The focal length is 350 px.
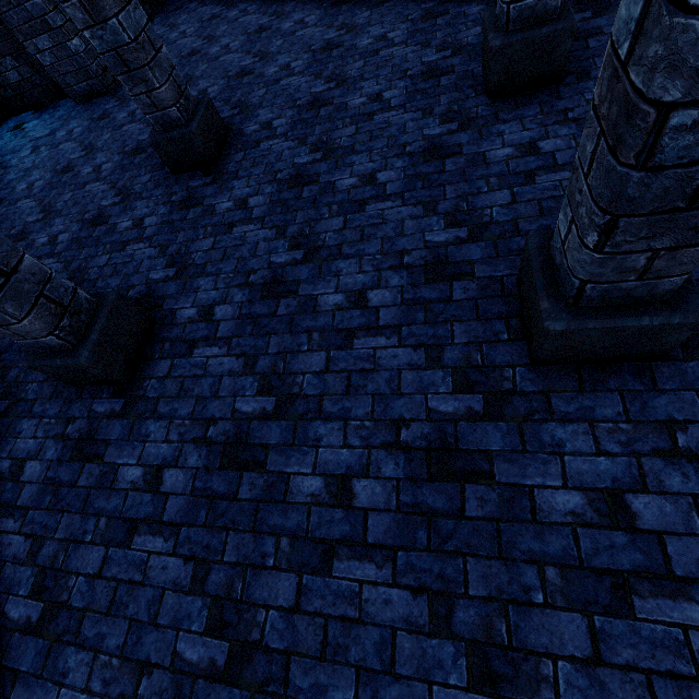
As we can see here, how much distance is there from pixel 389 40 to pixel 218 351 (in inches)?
195

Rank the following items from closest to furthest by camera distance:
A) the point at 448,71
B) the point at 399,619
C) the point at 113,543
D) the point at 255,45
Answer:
the point at 399,619, the point at 113,543, the point at 448,71, the point at 255,45

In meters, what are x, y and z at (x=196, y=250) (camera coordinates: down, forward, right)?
(-1.09, 3.85, -1.69)

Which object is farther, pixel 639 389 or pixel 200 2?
pixel 200 2

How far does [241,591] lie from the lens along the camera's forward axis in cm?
214

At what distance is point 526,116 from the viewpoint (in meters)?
3.40

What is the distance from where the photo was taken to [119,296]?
309 cm

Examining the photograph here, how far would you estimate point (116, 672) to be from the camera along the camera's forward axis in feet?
6.96

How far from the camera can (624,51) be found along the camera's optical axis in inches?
43.8

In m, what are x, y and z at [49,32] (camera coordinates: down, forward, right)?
(-5.59, 6.16, -5.28)

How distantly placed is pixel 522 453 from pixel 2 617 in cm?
374

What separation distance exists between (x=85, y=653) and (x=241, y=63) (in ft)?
25.2

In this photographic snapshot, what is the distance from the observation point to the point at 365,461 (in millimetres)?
2297

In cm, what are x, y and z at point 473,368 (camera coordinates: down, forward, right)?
(13, 239, 85)

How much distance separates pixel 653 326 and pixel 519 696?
1.88m

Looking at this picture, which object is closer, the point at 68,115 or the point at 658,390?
the point at 658,390

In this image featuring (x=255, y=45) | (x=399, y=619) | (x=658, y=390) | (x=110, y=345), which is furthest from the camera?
(x=255, y=45)

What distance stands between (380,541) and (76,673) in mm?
2084

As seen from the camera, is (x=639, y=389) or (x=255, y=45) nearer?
(x=639, y=389)

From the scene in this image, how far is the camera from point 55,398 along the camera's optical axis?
11.1ft

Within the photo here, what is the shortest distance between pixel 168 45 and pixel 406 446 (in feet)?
31.9

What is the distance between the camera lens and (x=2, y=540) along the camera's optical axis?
2785 mm

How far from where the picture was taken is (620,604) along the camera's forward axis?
1.66m
